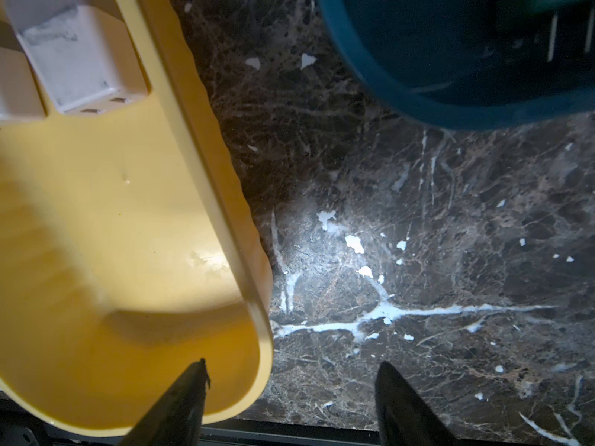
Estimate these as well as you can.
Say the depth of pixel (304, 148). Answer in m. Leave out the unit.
0.144
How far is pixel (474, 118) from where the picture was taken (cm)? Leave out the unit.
7.3
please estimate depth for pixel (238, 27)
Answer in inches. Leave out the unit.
5.0
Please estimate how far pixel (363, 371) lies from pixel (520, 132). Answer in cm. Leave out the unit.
17.1
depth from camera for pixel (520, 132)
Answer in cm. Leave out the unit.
13.4
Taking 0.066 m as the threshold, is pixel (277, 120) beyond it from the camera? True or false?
true
